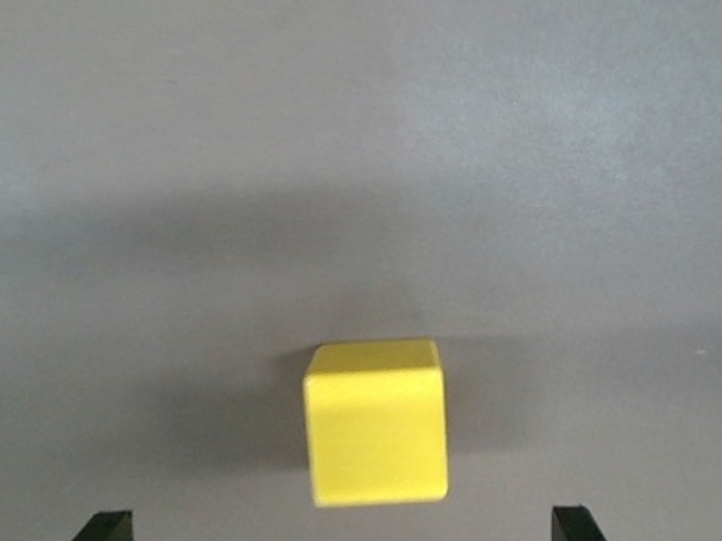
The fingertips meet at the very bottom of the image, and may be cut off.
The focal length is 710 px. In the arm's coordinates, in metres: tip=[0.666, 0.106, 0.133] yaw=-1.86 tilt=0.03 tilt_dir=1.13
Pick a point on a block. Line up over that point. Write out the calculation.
Block: at (379, 421)
Spot straight below the gripper: (366, 403)
Gap right in the image ~ 0.005 m
Gap up in the image ~ -0.007 m
Image right, in the arm's axes = (cos(yaw), sin(yaw)) = (cos(-1.86), sin(-1.86)) = (-0.285, -0.958)
Image up, in the arm's axes = (-sin(yaw), cos(yaw)) = (0.958, -0.285)
Move = gap right * image right + gap up * image up = 0.005 * (-0.285, -0.958) + (-0.007) * (0.958, -0.285) = (-0.008, -0.003) m
New position = tip + move = (0.666, 0.106) + (-0.008, -0.003) = (0.658, 0.103) m
Distance to move = sqrt((-0.008)**2 + (-0.003)**2) = 0.009 m
Already lined up (within 0.02 m)? 0.009 < 0.02, so yes
